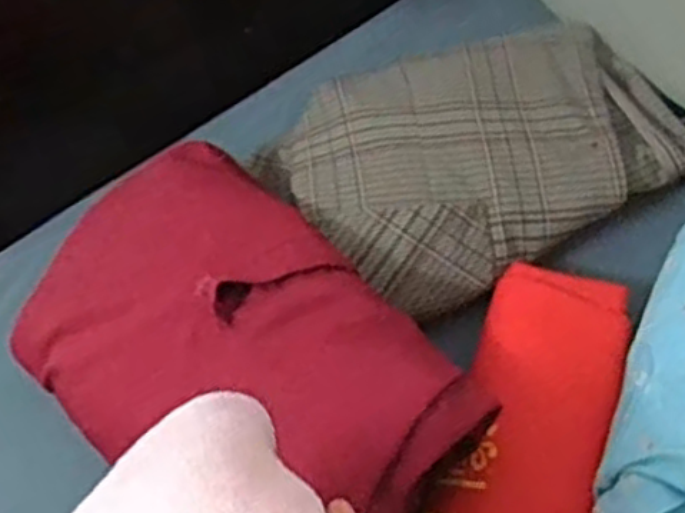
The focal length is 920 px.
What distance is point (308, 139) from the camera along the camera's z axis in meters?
0.697

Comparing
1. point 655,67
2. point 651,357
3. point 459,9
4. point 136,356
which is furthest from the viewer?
point 459,9

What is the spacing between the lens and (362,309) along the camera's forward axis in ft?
1.854

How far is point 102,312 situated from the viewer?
64.7 cm

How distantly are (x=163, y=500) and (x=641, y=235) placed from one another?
437 millimetres

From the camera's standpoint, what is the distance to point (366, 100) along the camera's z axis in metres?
0.698

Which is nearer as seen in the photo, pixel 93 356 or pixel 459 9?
pixel 93 356

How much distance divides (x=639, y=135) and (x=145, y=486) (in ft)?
1.471

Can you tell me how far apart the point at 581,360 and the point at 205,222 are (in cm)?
26.1

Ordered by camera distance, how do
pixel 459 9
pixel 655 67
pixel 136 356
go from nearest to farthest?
pixel 136 356, pixel 655 67, pixel 459 9

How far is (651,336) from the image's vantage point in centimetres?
54.9

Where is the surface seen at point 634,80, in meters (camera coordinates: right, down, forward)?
(0.232, -0.140, 0.703)

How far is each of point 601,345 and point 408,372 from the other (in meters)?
0.130

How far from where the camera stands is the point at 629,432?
0.505m

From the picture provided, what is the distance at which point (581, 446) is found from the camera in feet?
1.793

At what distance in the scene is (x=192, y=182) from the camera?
65.2cm

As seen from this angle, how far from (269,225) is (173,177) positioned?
0.308 feet

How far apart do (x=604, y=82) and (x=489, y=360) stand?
25.4 centimetres

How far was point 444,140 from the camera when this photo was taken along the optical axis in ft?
2.180

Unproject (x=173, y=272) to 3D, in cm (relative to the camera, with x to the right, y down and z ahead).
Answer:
(-10.7, 0.9, 61.9)

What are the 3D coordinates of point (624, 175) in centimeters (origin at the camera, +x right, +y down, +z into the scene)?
(19.6, -5.6, 62.3)

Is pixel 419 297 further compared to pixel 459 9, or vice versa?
pixel 459 9

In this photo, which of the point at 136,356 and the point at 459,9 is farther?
the point at 459,9
